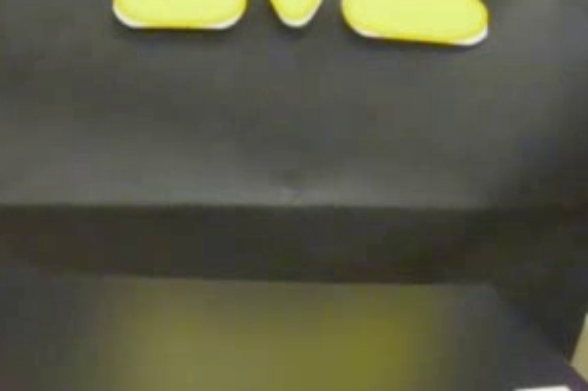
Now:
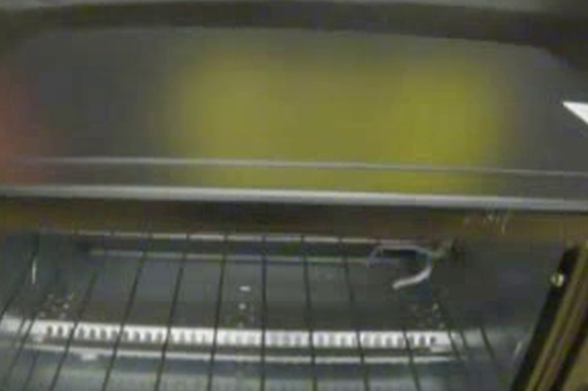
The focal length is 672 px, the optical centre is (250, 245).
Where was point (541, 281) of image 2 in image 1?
out of view
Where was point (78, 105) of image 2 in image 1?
out of view
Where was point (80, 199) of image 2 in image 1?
out of view
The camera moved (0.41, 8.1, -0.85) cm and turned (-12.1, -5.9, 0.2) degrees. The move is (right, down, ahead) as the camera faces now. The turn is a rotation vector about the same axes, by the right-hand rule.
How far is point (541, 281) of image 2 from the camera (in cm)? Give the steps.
Same point in image 1: out of view, so can't triangulate
Depth ≈ 22.1 cm
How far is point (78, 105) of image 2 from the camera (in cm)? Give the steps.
Same point in image 1: out of view, so can't triangulate
Depth ≈ 24.9 cm
